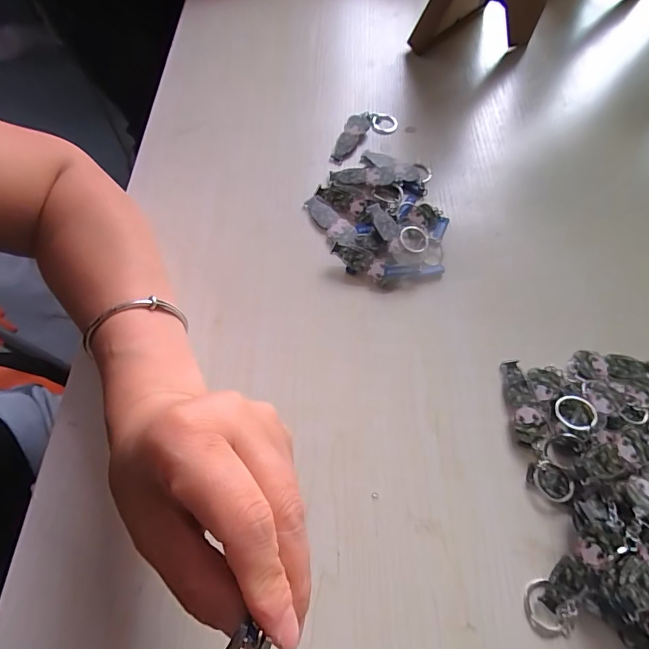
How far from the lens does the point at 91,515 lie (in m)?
0.239

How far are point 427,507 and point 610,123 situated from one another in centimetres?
80.3

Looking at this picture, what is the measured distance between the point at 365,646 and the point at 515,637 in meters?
0.085

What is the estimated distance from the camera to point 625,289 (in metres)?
1.060

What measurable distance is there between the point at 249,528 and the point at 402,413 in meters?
0.170

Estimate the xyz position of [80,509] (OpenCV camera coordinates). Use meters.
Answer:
(-0.148, 0.113, 0.240)

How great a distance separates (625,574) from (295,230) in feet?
1.033

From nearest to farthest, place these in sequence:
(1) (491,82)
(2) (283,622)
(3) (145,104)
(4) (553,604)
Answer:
1. (2) (283,622)
2. (4) (553,604)
3. (1) (491,82)
4. (3) (145,104)

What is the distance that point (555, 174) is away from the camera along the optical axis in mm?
830

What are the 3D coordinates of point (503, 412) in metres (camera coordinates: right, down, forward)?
(0.125, 0.062, 0.277)

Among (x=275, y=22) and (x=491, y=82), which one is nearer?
(x=275, y=22)

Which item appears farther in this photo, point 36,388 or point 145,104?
point 145,104

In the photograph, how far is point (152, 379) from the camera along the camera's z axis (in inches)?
7.88

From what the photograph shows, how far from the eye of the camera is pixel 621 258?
989 mm

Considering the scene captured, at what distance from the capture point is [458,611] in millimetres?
225

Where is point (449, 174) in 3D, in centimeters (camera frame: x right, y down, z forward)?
(12.0, -14.5, 38.0)

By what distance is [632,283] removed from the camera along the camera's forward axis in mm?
1038

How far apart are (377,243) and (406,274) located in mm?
35

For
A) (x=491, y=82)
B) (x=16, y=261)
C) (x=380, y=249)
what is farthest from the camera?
(x=16, y=261)

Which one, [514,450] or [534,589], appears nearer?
[534,589]

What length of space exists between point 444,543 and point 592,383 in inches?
6.25

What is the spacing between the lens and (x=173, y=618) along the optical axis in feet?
0.717

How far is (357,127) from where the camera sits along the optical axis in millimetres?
390
